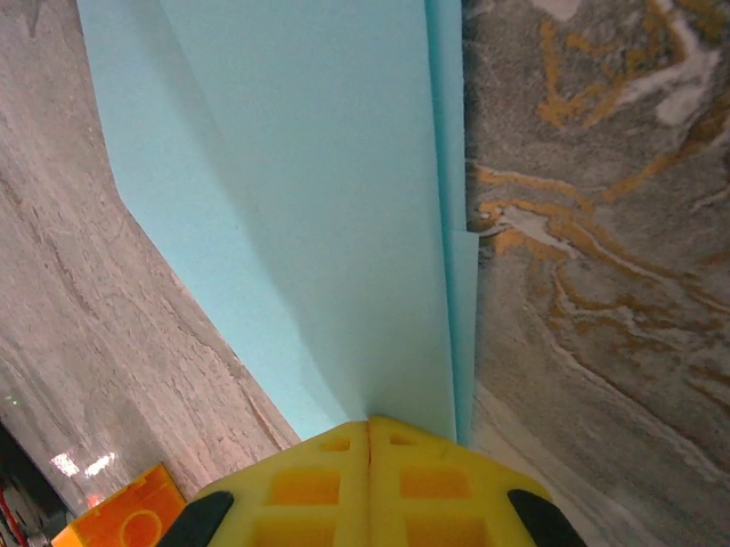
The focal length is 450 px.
Input: The spot at (616, 374) and the spot at (96, 336): which of them is farther from the lens?
Output: Probably the spot at (96, 336).
Input: Is the spot at (32, 417) less than 4in away from where the picture was taken? (yes/no)
Output: No.
Input: How far away does the spot at (629, 211) sit from the point where this was shot?
Output: I'd estimate 2.2in.
Input: Find the distance between the spot at (204, 50) and the camera.
Output: Depth: 3.5in.
Input: Is the spot at (370, 17) at less than 1.3in from the camera? (yes/no)
Output: No.
Input: How far back from the lens is the spot at (21, 452)?
Output: The camera is 11.1in from the spot at (21, 452).
